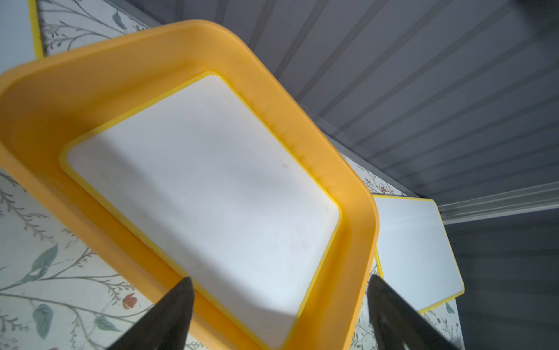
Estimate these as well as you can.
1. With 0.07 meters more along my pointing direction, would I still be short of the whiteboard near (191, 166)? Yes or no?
yes
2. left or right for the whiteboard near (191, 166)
left
